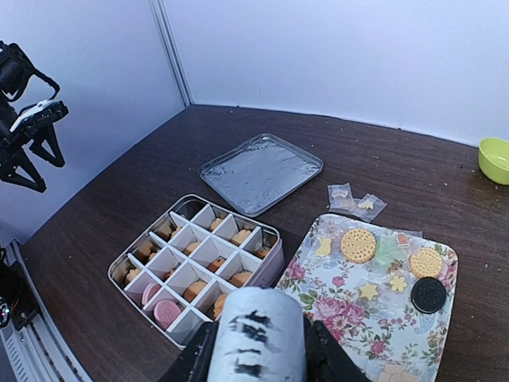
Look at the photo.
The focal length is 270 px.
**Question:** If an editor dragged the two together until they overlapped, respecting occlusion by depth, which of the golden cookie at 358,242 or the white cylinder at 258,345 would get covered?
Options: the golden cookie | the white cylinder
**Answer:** the golden cookie

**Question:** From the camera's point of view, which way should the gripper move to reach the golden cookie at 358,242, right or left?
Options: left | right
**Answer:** right

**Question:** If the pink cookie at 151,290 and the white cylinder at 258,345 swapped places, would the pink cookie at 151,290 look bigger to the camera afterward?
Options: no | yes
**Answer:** yes

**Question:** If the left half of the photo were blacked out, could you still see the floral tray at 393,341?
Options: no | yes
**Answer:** yes

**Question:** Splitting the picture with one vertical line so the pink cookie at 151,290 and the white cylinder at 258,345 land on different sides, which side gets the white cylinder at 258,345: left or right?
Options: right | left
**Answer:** right

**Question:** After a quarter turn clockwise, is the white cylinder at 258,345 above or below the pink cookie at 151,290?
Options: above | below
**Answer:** below

